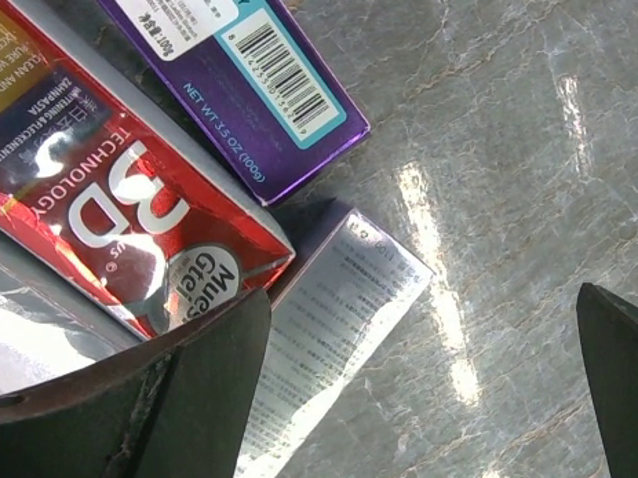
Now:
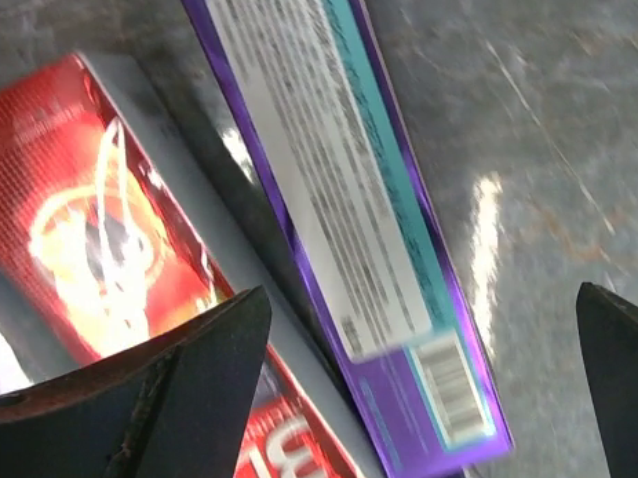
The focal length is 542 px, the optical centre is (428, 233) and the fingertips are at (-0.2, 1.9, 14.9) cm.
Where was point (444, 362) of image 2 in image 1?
[262, 43]
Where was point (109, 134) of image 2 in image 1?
out of view
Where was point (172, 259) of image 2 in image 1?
out of view
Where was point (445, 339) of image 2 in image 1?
[255, 17]
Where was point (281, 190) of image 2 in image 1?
out of view
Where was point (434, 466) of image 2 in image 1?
[295, 167]
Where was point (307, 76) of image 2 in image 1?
out of view
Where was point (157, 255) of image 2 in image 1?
out of view
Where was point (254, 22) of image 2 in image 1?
out of view
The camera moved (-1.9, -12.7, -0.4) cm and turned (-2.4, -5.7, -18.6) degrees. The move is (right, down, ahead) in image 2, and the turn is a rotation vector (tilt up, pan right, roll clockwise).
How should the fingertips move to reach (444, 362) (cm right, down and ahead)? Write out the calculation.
In image 1: (262, 43)
Lens distortion: small
Corrected for the turn = (262, 43) rotated by (2.4, 5.7, 18.6) degrees = (388, -13)
Disparity in y = -13 - 362 = -375 px
Pixels from centre = -13 - 233 = -246 px
Depth = (focal length * move down - pixels from centre * move ahead) / disparity = (542 * (-12.7) - (-246) * (-0.4)) / (-375) = (-6883.4 - 98.4) / (-375) = -6981.8 / (-375) = 18.6 cm
Right of the camera = (x - centre x) * depth / focal length = (444 - 428) * 18.6 / 542 = 0.5 cm
Down from the camera = (y - centre y) * depth / focal length = (362 - 233) * 18.6 / 542 = 4.4 cm
Offset = (right, down, depth) - fingertips = (0.5, 4.4, 18.6) - (-0.2, 1.9, 14.9) = (0.7, 2.5, 3.7) cm
Between the fingers? no
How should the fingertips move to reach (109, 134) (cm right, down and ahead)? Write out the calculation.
In image 1: out of view, so can't triangulate
Depth ≈ 14.9 cm
Right of the camera ≈ -8.9 cm
Down from the camera ≈ -2.8 cm
Offset = (right, down, depth) - fingertips = (-8.9, -2.8, 14.9) - (-0.2, 1.9, 14.9) = (-8.7, -4.7, 0.0) cm
Between the fingers? no
